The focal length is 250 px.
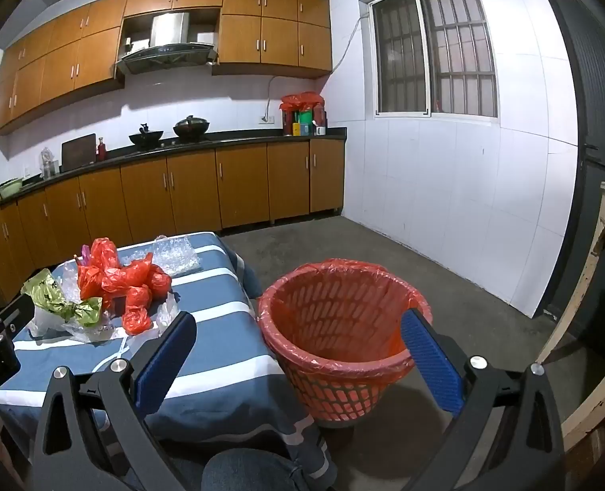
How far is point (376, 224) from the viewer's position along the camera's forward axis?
200.9cm

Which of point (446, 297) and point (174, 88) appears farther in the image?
point (174, 88)

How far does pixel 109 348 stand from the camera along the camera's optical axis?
0.266 m

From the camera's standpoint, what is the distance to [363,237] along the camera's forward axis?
193.3 centimetres

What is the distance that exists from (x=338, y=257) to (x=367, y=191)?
29.10 inches

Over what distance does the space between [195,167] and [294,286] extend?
1.567 metres

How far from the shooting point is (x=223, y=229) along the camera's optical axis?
203.7 centimetres

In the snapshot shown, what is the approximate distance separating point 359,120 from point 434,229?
1136 mm

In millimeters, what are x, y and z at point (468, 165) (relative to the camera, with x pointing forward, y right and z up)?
(1143, 972, 466)

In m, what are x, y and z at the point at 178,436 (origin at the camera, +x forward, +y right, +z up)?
(0.206, -0.153, -0.240)

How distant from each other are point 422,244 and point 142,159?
2122 millimetres

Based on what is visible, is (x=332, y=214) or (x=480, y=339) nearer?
(x=480, y=339)

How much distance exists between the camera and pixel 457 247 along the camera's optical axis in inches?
52.68

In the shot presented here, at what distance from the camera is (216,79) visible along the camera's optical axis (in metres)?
1.879

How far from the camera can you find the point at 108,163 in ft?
4.302

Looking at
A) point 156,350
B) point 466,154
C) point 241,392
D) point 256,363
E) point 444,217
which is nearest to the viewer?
point 156,350

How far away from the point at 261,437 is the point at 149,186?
1.813 meters

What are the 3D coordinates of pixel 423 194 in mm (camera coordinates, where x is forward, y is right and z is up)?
(1503, 827, 344)

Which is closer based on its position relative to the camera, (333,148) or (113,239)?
(113,239)

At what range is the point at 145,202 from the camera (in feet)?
5.123

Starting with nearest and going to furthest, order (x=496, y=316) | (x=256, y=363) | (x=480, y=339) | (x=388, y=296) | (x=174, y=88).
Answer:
(x=256, y=363), (x=388, y=296), (x=480, y=339), (x=496, y=316), (x=174, y=88)

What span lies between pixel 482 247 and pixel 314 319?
1.224m

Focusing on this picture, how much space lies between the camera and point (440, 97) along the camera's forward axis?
133.1cm
